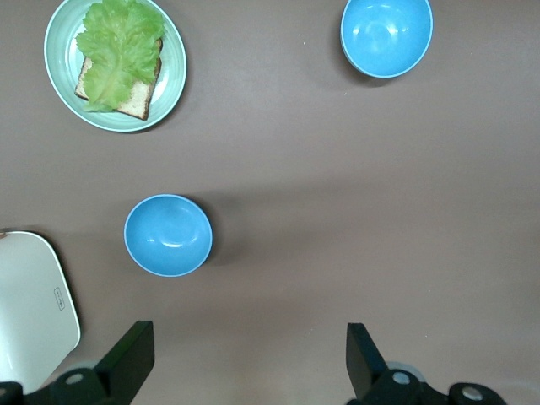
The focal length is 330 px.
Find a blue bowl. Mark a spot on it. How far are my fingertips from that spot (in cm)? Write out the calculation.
Where the fingertips would meet: at (252, 329), depth ≈ 16.4 cm
Blue bowl: at (168, 234), depth ≈ 54.3 cm
Ahead = object depth − fingertip depth = 54.3 − 16.4 = 37.9 cm
Right of the fingertips ≈ -16.3 cm
Down from the fingertips ≈ -1.4 cm
Total distance = √(ahead² + right² + down²) = √(37.9² + (-16.3)² + (-1.4)²) = 41.3 cm
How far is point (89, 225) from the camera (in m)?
0.543
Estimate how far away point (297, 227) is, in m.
0.568
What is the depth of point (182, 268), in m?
0.522
